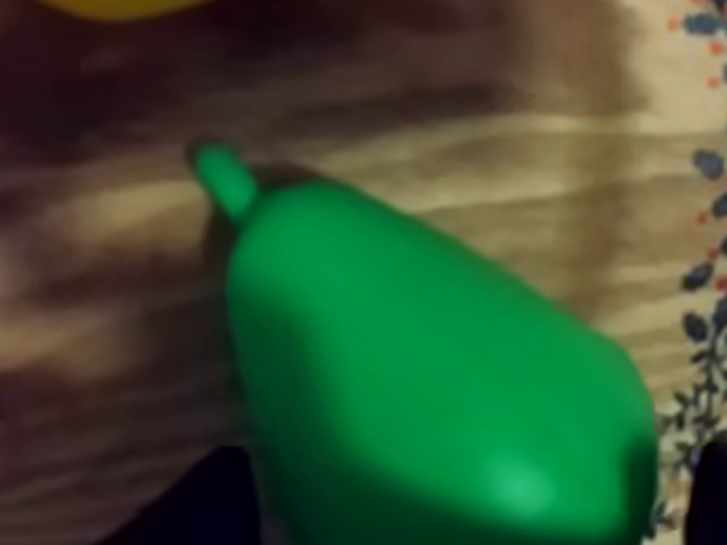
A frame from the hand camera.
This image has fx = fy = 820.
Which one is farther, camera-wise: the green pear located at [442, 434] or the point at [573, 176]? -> the point at [573, 176]
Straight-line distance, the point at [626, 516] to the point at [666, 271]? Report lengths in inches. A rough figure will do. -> It's about 3 in.
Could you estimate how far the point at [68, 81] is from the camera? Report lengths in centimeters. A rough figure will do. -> Roughly 15 cm from the viewpoint.
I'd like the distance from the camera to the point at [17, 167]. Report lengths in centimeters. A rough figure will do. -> 15 cm or so.
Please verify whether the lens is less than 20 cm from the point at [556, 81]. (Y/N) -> Y
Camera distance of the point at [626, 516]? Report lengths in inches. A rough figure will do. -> Somewhere near 4 in.
